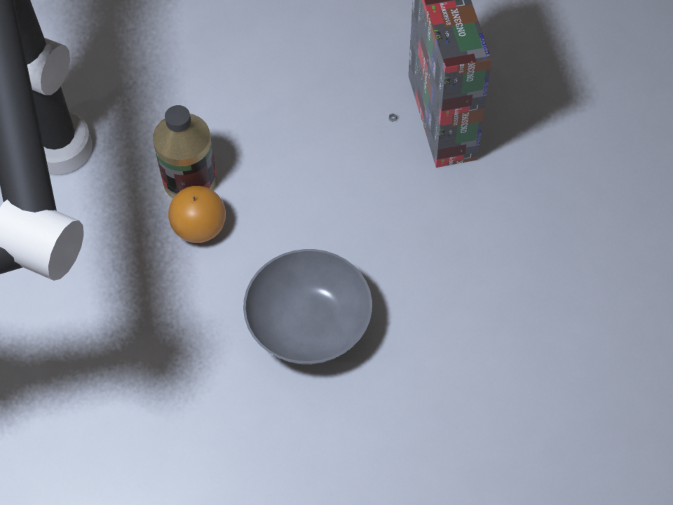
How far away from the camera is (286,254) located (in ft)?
5.225

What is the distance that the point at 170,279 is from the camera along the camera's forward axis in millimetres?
1629

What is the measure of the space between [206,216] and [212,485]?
1.069 ft

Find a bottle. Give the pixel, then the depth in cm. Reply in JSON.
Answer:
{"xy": [184, 151], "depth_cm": 159.5}

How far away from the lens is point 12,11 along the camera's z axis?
1308mm

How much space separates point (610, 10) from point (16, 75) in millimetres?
890

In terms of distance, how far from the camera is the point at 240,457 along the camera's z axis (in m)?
1.513

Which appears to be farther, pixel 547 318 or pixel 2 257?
pixel 547 318

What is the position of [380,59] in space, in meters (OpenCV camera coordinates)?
(0.059, -0.260, 1.792)

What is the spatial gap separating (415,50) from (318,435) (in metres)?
0.511

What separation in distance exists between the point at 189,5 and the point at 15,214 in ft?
2.191

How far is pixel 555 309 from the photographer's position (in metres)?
1.601

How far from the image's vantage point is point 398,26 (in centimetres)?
182.1

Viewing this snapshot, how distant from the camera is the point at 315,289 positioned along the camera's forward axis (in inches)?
63.48

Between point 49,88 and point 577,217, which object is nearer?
point 49,88

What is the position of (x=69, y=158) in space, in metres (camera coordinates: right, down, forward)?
(-0.338, -0.119, 1.682)

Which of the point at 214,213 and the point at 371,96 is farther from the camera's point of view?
the point at 371,96

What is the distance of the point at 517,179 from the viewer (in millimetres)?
1694
